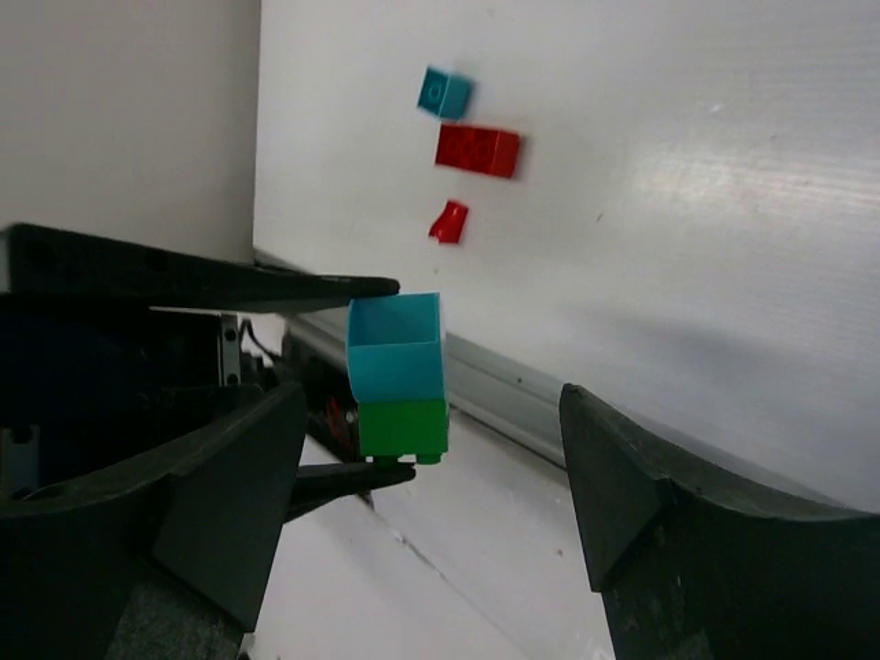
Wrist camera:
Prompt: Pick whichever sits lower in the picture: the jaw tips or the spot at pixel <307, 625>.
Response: The spot at pixel <307, 625>

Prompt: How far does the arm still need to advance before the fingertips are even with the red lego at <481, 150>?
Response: 25.3 centimeters

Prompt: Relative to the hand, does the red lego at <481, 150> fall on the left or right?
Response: Right

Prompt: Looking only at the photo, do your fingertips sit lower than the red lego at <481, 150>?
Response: Yes

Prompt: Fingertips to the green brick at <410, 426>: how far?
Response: 4.2 centimeters

